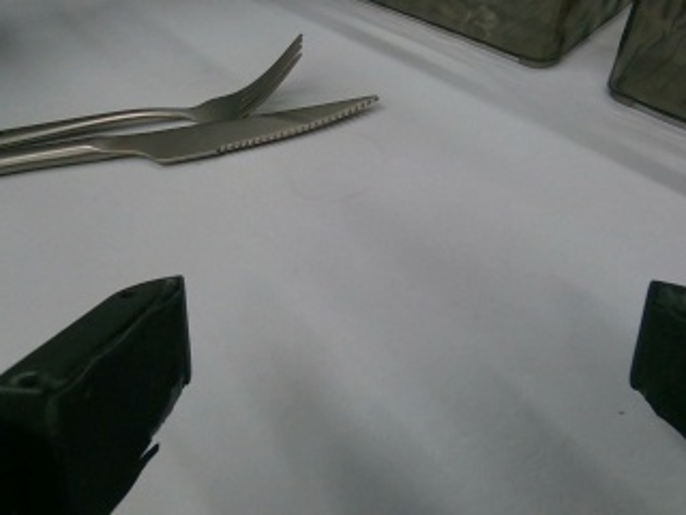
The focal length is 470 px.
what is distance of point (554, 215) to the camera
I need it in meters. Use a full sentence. The range from the camera to point (554, 215) is 0.151 m.
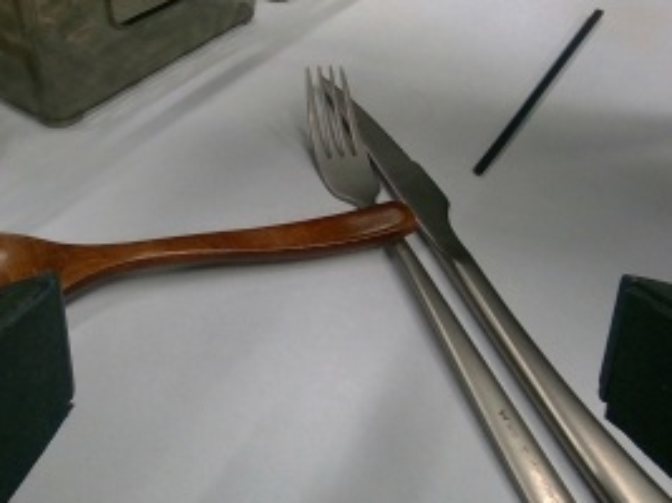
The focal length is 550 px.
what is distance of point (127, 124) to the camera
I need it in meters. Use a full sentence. The range from the camera to point (127, 124) is 0.226 m.
